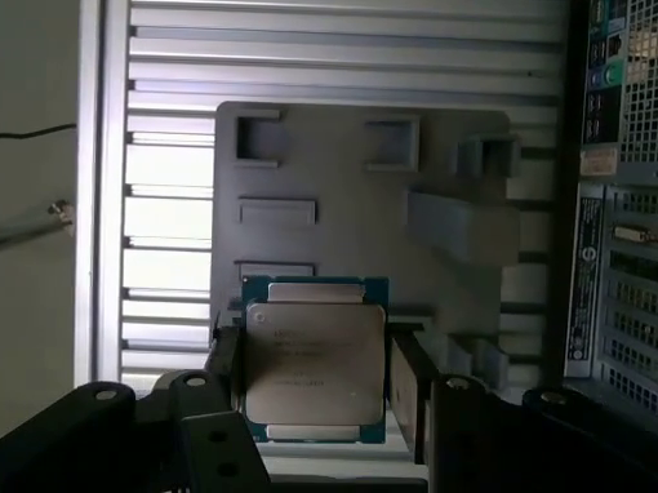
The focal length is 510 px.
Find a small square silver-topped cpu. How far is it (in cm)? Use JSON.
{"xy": [315, 356], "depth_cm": 15.6}
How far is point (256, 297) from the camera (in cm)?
15.9
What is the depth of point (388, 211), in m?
0.378
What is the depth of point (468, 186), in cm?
37.7
